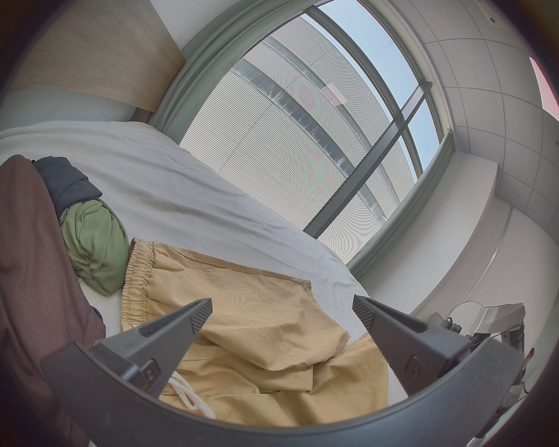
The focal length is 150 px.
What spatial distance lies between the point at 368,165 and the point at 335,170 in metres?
0.34

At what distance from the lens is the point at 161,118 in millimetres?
667

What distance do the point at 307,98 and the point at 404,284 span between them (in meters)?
2.20

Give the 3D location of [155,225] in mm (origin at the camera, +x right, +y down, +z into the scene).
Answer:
(-237, 3, 240)

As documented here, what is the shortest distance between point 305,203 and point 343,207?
37.1 centimetres

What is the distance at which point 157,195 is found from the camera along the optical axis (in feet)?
1.00

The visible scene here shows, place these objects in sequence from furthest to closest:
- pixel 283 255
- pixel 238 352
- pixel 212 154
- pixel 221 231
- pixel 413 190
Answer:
pixel 413 190
pixel 212 154
pixel 283 255
pixel 221 231
pixel 238 352

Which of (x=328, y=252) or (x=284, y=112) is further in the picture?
(x=328, y=252)

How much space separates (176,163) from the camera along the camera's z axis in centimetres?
54.9

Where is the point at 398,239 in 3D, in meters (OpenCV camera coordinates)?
(1.587, 0.213, 1.680)

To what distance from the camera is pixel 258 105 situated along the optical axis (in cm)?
91.8

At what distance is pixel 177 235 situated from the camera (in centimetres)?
26.8

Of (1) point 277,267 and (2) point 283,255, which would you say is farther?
(2) point 283,255

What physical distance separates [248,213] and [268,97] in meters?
0.90

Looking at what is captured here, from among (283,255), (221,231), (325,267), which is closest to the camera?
(221,231)

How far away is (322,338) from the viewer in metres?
0.25

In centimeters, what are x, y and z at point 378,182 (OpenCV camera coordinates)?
(105.7, -43.9, 140.0)

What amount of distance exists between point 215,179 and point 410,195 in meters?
2.08

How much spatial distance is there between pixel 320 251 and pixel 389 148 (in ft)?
4.08

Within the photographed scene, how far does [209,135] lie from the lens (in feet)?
3.02

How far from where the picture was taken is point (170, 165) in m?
0.48

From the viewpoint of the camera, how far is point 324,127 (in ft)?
3.66

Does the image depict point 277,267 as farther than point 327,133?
No
